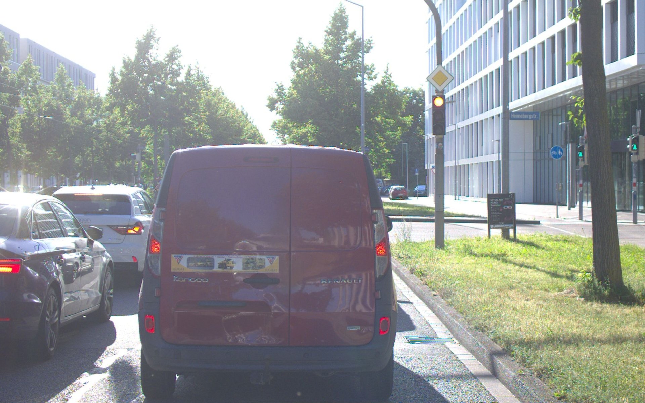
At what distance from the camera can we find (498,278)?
653 inches

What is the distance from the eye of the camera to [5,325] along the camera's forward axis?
9027 millimetres

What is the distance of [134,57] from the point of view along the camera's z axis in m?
69.5

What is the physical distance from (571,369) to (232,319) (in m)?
2.70

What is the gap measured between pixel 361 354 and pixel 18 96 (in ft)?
240

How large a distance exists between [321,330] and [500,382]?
88.9 inches

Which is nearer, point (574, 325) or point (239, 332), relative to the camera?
point (239, 332)

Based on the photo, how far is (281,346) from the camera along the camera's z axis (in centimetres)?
747

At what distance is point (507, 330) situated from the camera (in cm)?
1088

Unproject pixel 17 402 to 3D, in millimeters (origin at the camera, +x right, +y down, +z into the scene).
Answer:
(-2081, 1399, 7903)

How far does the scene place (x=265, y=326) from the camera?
7467mm

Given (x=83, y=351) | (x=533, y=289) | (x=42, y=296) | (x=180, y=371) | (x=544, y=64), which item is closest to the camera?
(x=180, y=371)

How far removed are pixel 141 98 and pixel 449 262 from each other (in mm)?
53785

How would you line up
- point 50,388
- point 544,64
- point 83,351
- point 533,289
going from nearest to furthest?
point 50,388 → point 83,351 → point 533,289 → point 544,64

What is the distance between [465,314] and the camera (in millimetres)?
12632

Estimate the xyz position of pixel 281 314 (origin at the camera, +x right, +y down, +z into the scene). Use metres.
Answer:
(-0.25, 0.76, 7.48)

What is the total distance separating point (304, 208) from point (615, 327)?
15.9 ft

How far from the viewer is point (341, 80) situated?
2603 inches

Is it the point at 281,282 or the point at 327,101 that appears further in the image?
the point at 327,101

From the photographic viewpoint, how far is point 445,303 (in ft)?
45.7

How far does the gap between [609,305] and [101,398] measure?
691cm

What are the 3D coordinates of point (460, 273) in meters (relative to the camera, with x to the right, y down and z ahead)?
(2.09, 1.13, 17.13)

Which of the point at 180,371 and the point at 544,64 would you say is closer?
the point at 180,371
